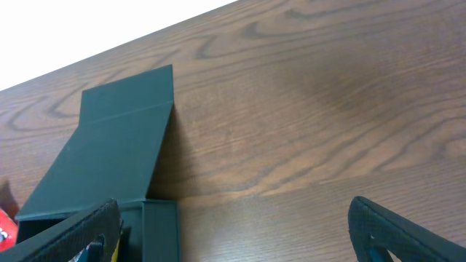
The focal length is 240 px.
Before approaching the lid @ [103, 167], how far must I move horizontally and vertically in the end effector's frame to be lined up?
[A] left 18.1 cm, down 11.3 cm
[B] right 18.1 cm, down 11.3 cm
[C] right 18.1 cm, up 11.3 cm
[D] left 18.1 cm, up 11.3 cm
A
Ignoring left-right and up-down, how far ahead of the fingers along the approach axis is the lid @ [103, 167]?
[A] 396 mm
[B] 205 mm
B
